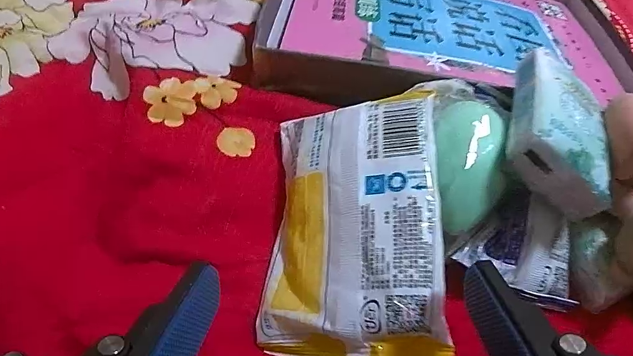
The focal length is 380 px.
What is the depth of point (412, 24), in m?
0.270
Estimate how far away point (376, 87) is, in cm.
19.6
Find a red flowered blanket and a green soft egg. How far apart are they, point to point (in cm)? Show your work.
Red flowered blanket: pixel (76, 142), depth: about 17.1 cm
Green soft egg: pixel (468, 128), depth: about 15.1 cm
Difference across the image: about 19.7 cm
Depth difference = 17.1 - 15.1 = 2.0 cm
Straight-line distance = sqrt(difference across the image^2 + depth difference^2) = sqrt(19.7^2 + 2.0^2) = 19.8 cm
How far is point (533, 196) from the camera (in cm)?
15.8
